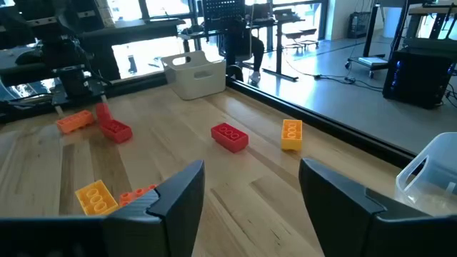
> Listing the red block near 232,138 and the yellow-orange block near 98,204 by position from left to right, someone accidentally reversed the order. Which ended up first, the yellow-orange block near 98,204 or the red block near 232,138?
The red block.
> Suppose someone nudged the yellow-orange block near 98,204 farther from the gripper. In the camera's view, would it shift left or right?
Left.
